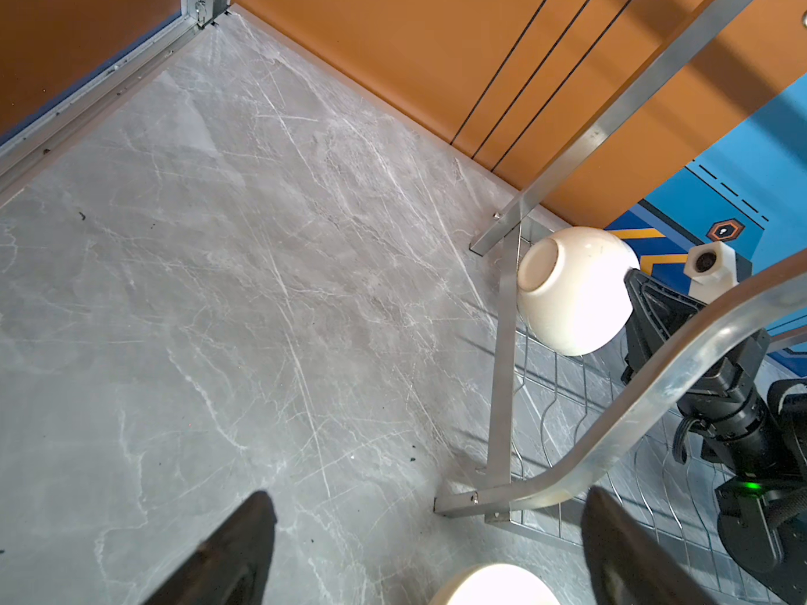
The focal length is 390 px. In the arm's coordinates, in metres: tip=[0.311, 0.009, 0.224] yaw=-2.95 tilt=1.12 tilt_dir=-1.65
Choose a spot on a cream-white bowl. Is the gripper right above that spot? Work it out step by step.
Cream-white bowl: at (573, 299)
Going straight down, the gripper lands at: (273, 542)
Offset right in the picture ≈ 0.190 m
Offset up in the picture ≈ 0.165 m
Picture right, in the arm's axes = (cos(yaw), sin(yaw)) = (cos(-2.95), sin(-2.95)) = (-0.982, -0.190)
Picture up, in the arm's axes = (-sin(yaw), cos(yaw)) = (0.190, -0.982)
Move = offset right * picture right + offset up * picture up = 0.190 * (-0.982, -0.190) + 0.165 * (0.190, -0.982) = (-0.155, -0.198) m
New position = tip + move = (0.311, 0.009) + (-0.155, -0.198) = (0.156, -0.189) m
Distance to move = sqrt((-0.155)^2 + (-0.198)^2) = 0.251 m
Lined up (within 0.02 m)? 0.251 >= 0.02, so no
